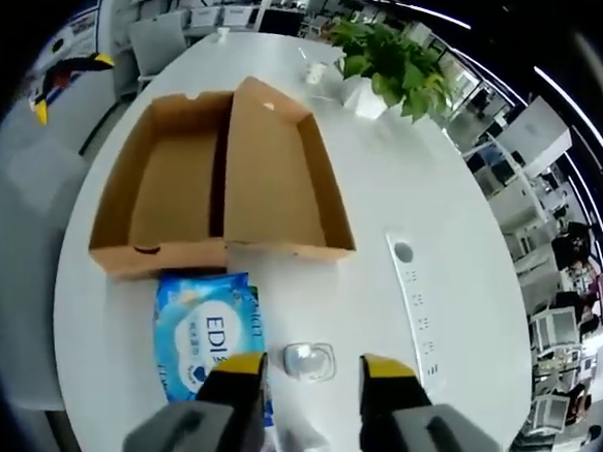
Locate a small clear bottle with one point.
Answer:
(308,361)

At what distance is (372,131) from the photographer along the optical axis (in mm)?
536

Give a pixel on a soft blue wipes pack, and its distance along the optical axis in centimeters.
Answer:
[202,334], 18.1 centimeters

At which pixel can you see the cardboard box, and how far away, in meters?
(272, 182), 0.275 meters

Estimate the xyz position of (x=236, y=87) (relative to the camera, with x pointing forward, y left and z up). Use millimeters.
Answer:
(490, 179, 384)

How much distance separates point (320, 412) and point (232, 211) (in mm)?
253

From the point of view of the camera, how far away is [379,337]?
0.261 metres

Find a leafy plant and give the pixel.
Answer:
[391, 70]

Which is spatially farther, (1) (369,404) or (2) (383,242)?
(2) (383,242)

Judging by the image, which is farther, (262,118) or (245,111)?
(262,118)

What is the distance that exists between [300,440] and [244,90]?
523 mm

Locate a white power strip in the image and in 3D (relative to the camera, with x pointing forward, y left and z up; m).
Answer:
(414, 307), at (0.299, -0.182, -0.128)

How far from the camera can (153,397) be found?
148 millimetres

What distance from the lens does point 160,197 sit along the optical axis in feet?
0.906

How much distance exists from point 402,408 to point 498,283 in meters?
0.635

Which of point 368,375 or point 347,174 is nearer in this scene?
point 368,375

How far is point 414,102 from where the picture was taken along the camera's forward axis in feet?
1.350

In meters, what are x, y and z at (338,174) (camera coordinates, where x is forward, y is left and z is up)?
(0.399, -0.069, 0.098)

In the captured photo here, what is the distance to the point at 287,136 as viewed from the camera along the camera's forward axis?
14.28 inches

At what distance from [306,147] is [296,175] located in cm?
8.0

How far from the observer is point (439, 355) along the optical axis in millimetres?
265

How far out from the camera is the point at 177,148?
330mm

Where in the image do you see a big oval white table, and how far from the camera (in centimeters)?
[459, 328], 30.3 centimeters
